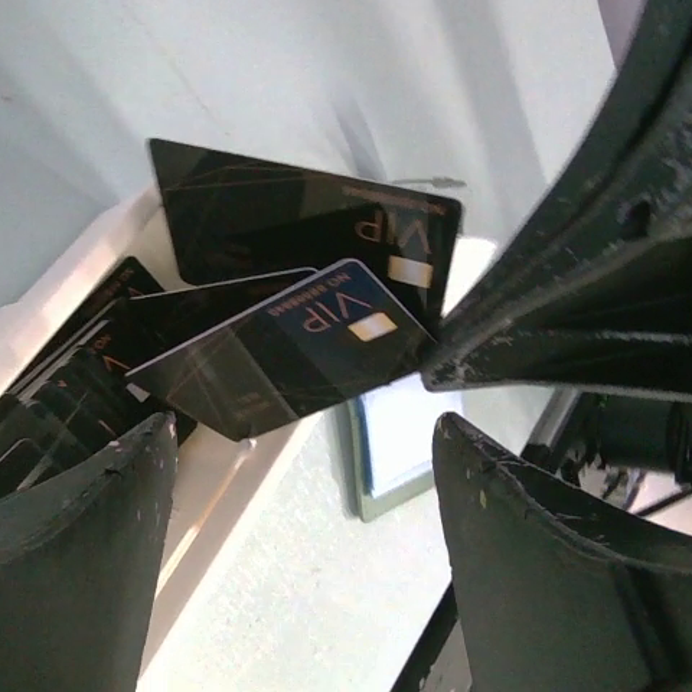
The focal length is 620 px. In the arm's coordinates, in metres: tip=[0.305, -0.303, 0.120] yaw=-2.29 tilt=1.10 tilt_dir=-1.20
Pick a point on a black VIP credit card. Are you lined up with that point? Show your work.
Black VIP credit card: pixel (265, 216)
Where the gripper would land if it went straight down: (103, 407)
Error right in the picture ~ 0.006 m
Error up in the picture ~ 0.056 m
Picture right, in the arm's axes = (cos(yaw), sin(yaw)) = (cos(-2.29), sin(-2.29)) = (-0.659, -0.752)
Picture up, in the arm's axes = (-sin(yaw), cos(yaw)) = (0.752, -0.659)
Move = error right * picture right + error up * picture up = 0.006 * (-0.659, -0.752) + 0.056 * (0.752, -0.659) = (0.038, -0.041) m
Target = tip + move = (0.305, -0.303) + (0.038, -0.041) = (0.343, -0.344) m
Length of the move = sqrt(0.038**2 + (-0.041)**2) = 0.056 m
Lined up (within 0.02 m)? 0.056 >= 0.02, so no
